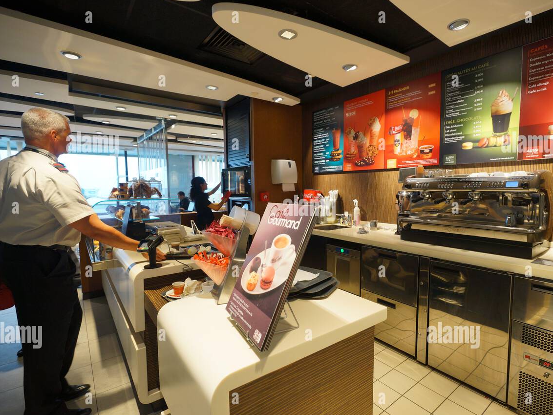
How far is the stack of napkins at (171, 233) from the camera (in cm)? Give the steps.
Edge pixels: (156, 232), (186, 232)
Actual span ≈ 22.2 cm
Span in pixels = 186 - 156 = 30 px
Focal length ≈ 300 px
Distance from the camera = focal length · actual span / span in pixels = 300 · 22.2 / 30 = 222.0 cm
